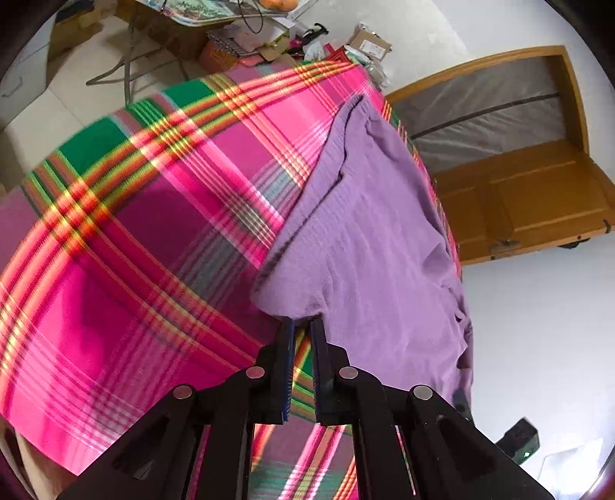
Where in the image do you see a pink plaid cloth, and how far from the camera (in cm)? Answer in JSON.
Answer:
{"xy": [153, 230], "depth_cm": 10.4}

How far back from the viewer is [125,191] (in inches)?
3.69

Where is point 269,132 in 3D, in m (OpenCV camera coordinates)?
(-0.030, -0.109, 0.173)

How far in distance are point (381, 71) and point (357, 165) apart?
3.940ft

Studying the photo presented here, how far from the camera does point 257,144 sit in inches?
6.40

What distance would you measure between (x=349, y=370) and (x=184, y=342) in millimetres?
83

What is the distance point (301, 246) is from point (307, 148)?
0.104 m

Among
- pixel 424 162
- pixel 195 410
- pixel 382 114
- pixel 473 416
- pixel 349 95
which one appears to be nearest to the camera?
pixel 195 410

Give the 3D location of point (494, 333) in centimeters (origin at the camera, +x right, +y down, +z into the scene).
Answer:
(99.2, 36.4, 91.6)

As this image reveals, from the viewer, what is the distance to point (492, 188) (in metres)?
1.176

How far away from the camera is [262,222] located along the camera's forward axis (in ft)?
0.511

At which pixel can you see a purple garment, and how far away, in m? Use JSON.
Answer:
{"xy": [369, 230], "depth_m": 0.229}

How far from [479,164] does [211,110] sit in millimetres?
2074

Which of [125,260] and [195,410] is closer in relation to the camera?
[195,410]

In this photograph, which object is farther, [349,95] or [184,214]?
[349,95]

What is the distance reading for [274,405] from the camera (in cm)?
6.9

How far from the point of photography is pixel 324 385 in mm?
79

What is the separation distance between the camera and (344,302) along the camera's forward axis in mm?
187

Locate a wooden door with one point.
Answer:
(530, 200)

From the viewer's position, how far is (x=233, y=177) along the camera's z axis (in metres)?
0.144
